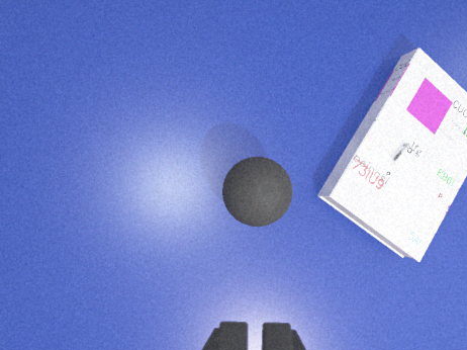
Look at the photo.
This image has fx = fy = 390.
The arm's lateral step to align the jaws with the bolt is 6.0 inches to the right.
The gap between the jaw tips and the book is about 15.5 inches.
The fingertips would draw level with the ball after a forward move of 9.5 inches.
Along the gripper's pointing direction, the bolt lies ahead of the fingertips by 13.1 inches.
